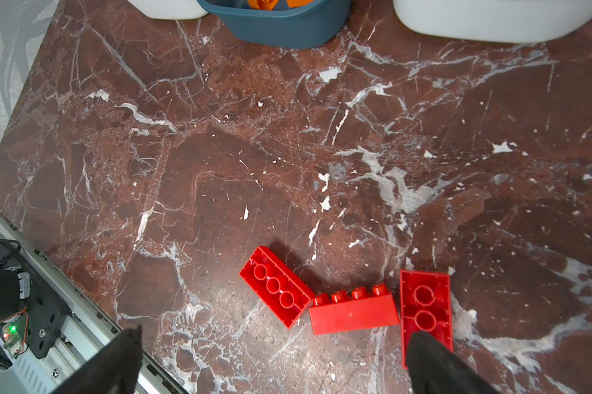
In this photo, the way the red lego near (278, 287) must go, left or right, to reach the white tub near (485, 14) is right.
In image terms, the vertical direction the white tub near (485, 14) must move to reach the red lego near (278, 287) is down.
